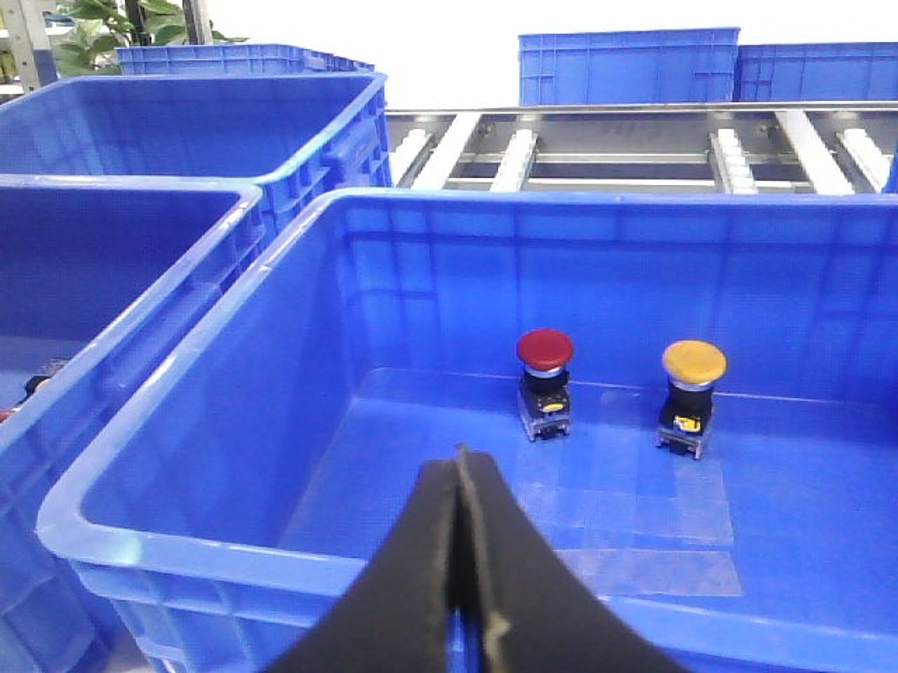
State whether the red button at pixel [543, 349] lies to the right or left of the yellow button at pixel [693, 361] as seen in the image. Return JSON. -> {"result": "left"}
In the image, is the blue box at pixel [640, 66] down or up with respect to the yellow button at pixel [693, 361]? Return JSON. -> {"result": "up"}
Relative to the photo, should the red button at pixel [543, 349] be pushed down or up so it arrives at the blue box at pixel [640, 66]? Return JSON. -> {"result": "up"}
